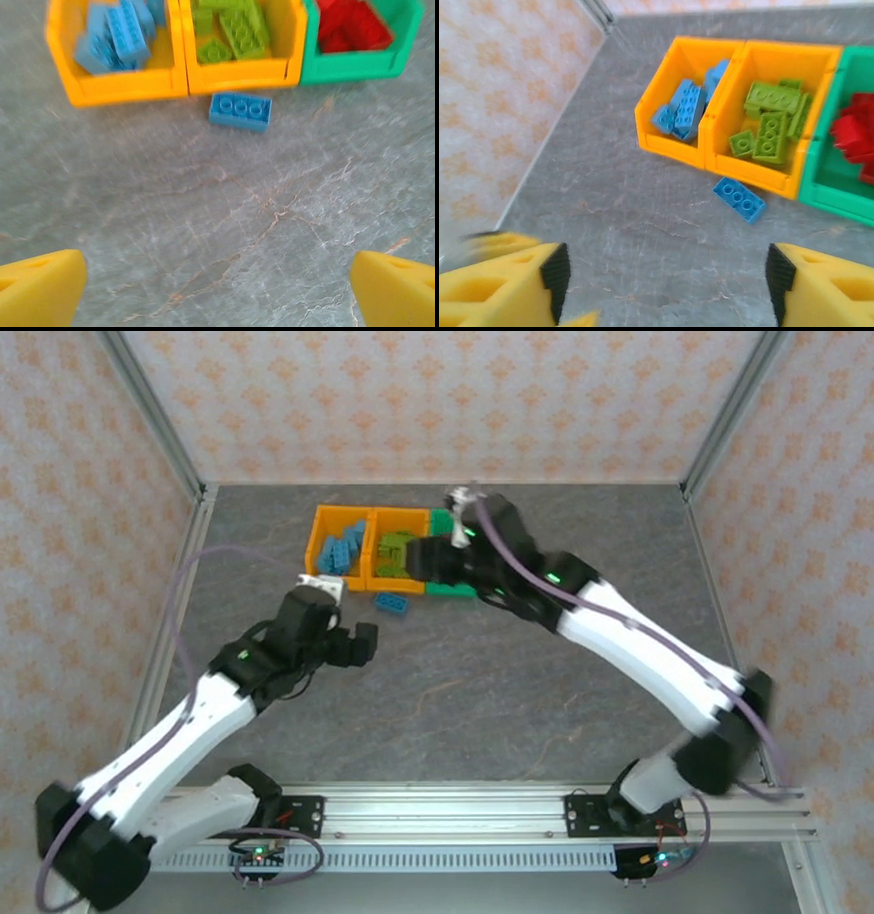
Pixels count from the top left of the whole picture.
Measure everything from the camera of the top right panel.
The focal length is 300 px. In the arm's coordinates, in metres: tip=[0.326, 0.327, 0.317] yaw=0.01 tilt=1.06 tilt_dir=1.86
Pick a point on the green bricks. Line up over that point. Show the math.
Green bricks: at (768, 126)
Going straight down, the gripper lands at: (789, 303)
Gap right in the picture ≈ 0.018 m, after correcting for the viewing angle (in raw pixels, the point is left of the landing spot)
Gap up in the picture ≈ 0.200 m
Picture right, in the arm's axes = (cos(yaw), sin(yaw)) = (cos(0.01), sin(0.01)) = (1.000, 0.010)
Picture up, in the arm's axes = (-sin(yaw), cos(yaw)) = (-0.010, 1.000)
Move = gap right × picture right + gap up × picture up = 0.018 × (1.000, 0.010) + 0.200 × (-0.010, 1.000) = (0.016, 0.200) m
Goal = tip + move = (0.326, 0.327) + (0.016, 0.200) = (0.342, 0.527) m
Length of the move = √(0.016² + 0.200²) = 0.201 m
Lined up already (within 0.02 m)? 0.201 ≥ 0.02, so no
